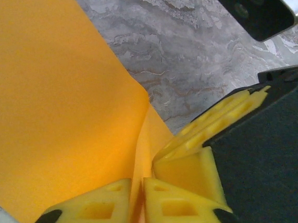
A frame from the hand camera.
> how far forward must the claw go to be level with the paper at (x=42, y=91)
A. 0.7 cm B. 3.0 cm C. 1.5 cm
B
> How far do I need to slide sideways to line up with the paper at (x=42, y=91)?
A. left: 4.8 cm B. right: 4.8 cm
A
> Does the robot need to move its hand up or down, as its camera sees things, to point at the paper at (x=42, y=91)?
A. down B. up
B
